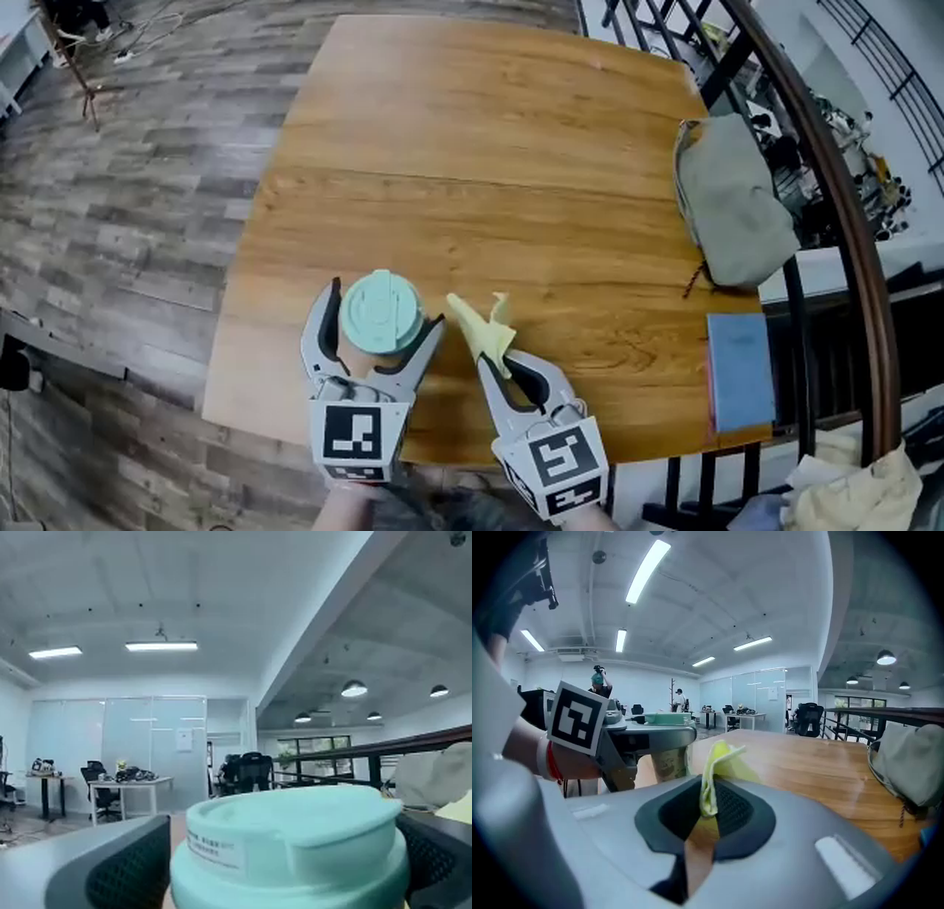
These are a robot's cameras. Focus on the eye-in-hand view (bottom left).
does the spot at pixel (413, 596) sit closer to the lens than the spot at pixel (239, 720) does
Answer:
yes
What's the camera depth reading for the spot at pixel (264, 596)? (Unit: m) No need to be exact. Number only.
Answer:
3.2
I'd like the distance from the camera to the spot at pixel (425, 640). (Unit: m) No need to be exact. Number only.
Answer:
3.3
